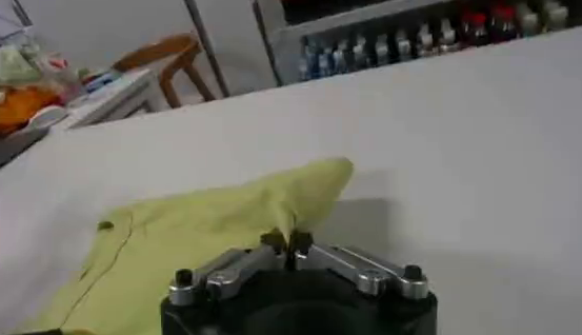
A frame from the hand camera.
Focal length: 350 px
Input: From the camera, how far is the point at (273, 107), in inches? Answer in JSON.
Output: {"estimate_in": 20.8}
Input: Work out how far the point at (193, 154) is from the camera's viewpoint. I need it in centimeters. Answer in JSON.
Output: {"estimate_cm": 48.4}
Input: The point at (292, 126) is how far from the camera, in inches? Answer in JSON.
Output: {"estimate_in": 18.1}
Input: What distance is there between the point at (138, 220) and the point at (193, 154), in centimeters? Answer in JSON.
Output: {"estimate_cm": 14.3}
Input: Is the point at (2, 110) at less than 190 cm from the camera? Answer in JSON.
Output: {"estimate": true}
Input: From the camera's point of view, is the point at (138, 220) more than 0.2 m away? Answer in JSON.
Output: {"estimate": true}
